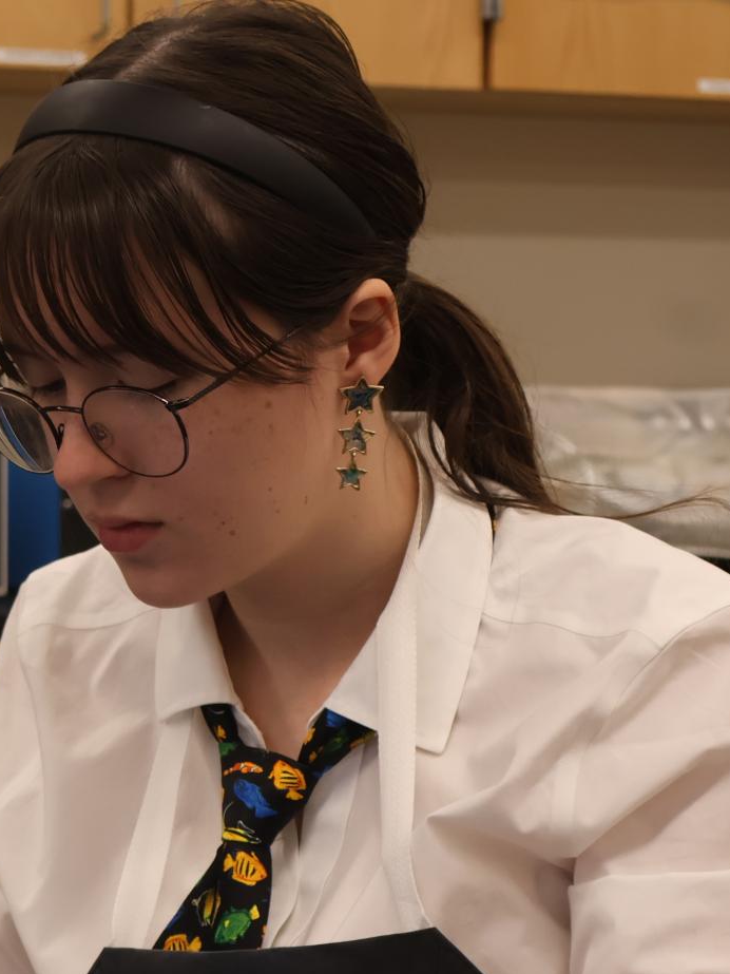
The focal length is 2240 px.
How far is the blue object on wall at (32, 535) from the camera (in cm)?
285.7
